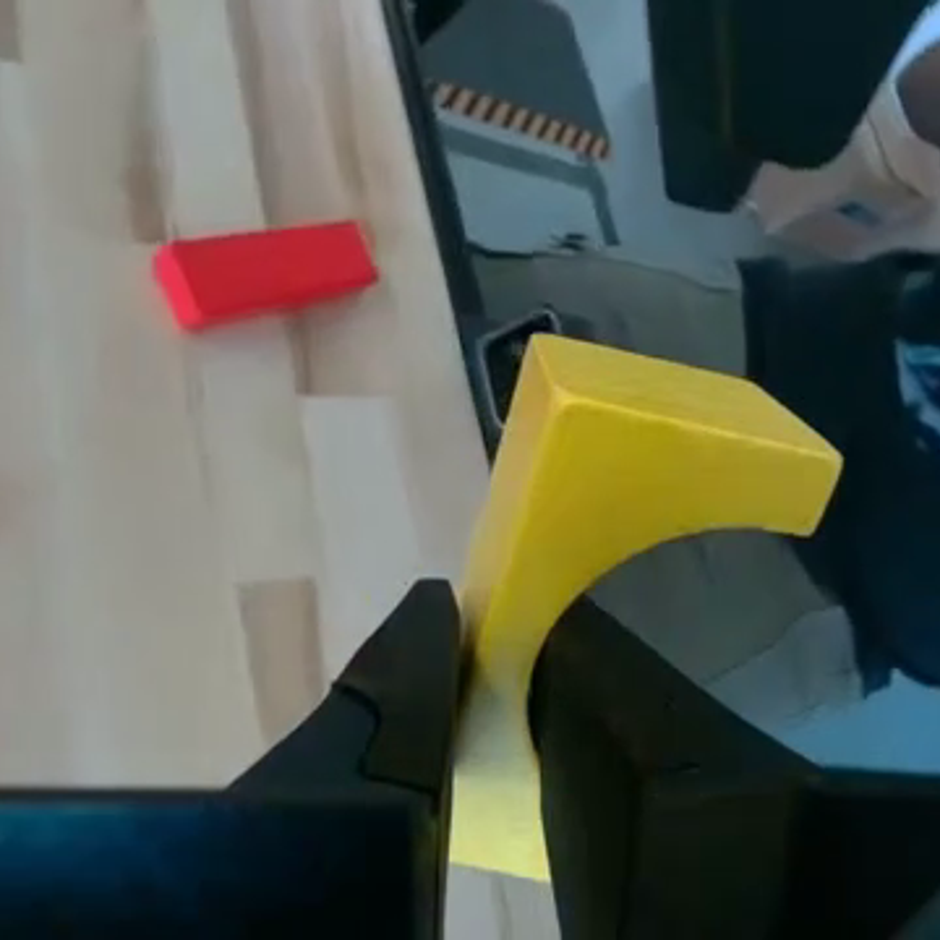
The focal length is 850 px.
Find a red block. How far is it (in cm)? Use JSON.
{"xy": [246, 275], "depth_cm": 31.2}
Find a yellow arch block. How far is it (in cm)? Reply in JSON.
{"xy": [654, 453], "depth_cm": 8.4}
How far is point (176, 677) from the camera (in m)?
0.266
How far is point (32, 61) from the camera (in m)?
0.299
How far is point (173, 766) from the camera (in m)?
0.257
